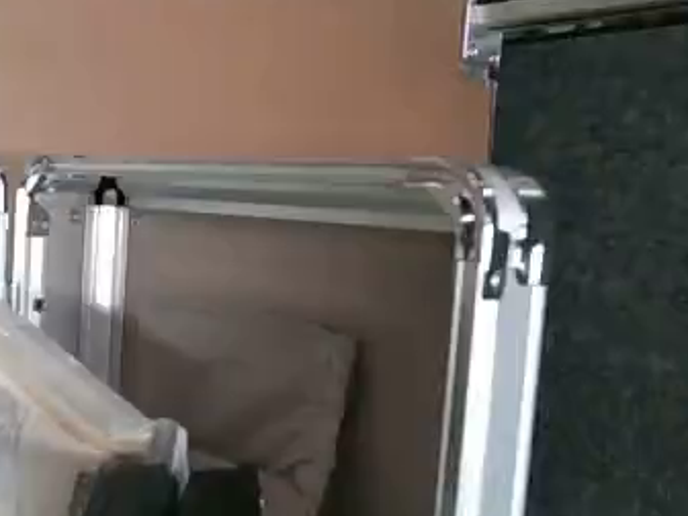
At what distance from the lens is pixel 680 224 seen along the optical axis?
0.645 metres

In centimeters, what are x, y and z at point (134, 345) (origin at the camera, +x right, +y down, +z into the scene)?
(-7.0, 2.9, 25.9)

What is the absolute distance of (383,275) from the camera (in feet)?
0.650

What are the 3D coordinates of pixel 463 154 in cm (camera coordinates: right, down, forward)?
(9.4, -8.3, 65.7)

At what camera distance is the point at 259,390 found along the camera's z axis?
0.725 feet

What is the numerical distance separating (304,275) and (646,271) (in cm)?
51.0

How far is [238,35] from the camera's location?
46.5cm

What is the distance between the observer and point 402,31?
58.2 centimetres

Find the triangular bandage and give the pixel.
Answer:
[1, 414]

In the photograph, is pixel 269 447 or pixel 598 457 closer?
pixel 269 447

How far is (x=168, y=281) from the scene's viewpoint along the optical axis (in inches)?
9.80

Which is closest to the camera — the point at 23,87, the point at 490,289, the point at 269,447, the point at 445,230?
the point at 490,289

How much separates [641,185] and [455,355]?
1.833 ft

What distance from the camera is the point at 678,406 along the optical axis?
639mm

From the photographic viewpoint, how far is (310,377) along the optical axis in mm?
210

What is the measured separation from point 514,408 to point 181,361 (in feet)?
0.376

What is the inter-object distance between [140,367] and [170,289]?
3.0cm

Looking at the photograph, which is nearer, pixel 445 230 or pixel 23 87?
pixel 445 230
